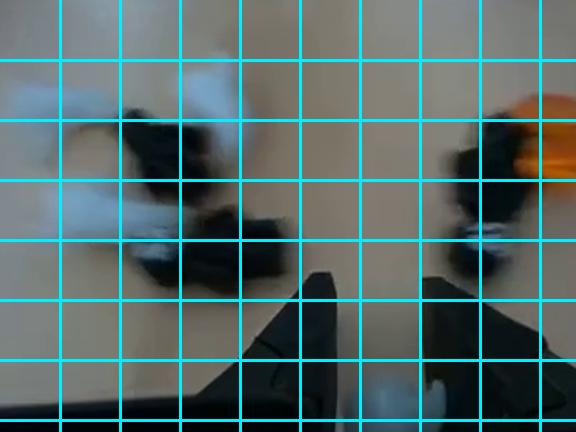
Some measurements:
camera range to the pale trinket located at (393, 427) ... 3.5in
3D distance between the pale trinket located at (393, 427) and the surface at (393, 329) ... 1.0in
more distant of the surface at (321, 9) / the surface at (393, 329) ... the surface at (321, 9)
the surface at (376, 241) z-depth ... 5.0in
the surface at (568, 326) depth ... 4.0in
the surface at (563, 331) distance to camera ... 4.0in
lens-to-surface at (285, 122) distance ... 6.2in
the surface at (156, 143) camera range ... 5.8in
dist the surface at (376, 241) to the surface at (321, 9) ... 3.9in
